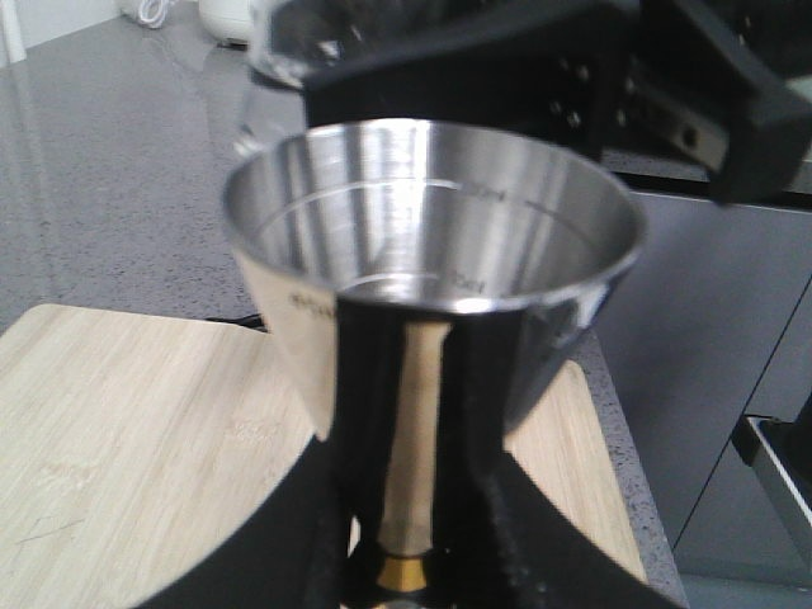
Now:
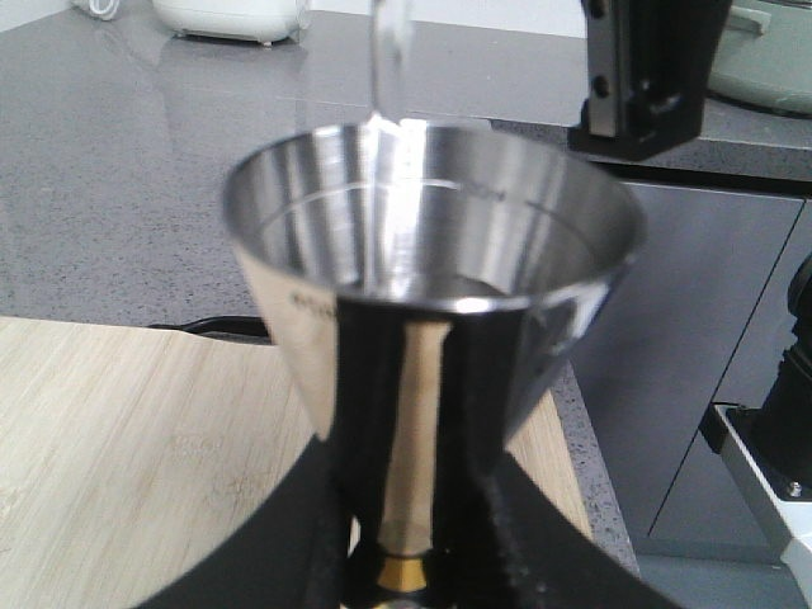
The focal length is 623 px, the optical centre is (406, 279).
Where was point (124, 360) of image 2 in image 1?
[184, 350]
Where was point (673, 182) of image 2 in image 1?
[708, 194]
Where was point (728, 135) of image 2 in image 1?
hidden
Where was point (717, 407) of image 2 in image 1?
[749, 419]
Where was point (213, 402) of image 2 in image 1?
[267, 392]
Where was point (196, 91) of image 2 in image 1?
[240, 98]
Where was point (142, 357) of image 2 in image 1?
[200, 347]
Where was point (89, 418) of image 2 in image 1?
[153, 402]
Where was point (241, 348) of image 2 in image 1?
hidden
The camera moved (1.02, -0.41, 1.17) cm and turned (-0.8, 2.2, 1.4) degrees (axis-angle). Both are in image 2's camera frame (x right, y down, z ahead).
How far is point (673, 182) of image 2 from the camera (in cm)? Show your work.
Same point in image 1: (708, 194)
Lens distortion: small
Corrected for the turn = (708, 194) rotated by (0.8, -2.2, -1.4) degrees = (677, 180)
Parallax in x = 677 − 673 = 4 px, too small to triangulate
Estimated depth ≈ 78.7 cm
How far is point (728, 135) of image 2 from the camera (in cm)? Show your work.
Same point in image 1: hidden, so can't triangulate
Estimated depth ≈ 76.7 cm
